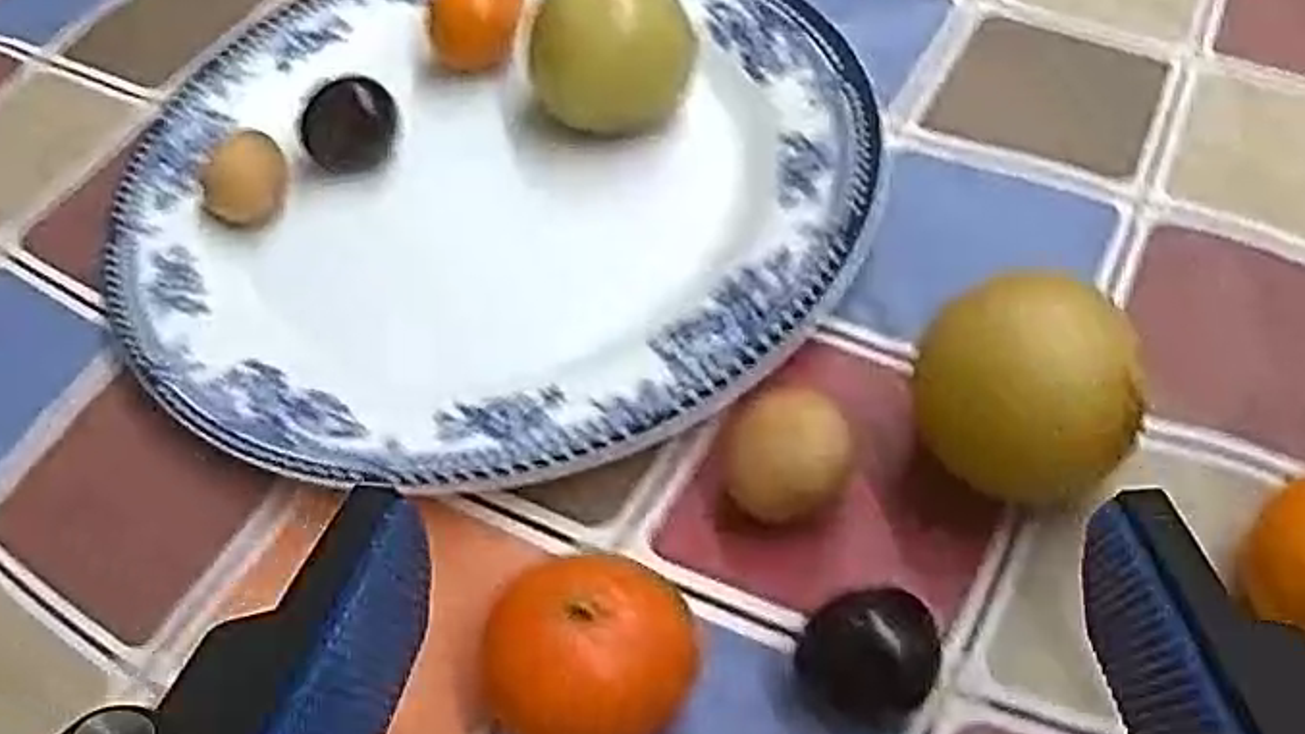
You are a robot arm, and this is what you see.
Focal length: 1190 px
In this photo, the way the large green-yellow fruit seen at (1032, 359) must go, left or right, to reach the small orange seen at (592, 655) is left.
The vertical direction in the picture that takes the large green-yellow fruit seen at (1032, 359) to the small orange seen at (592, 655) is down.
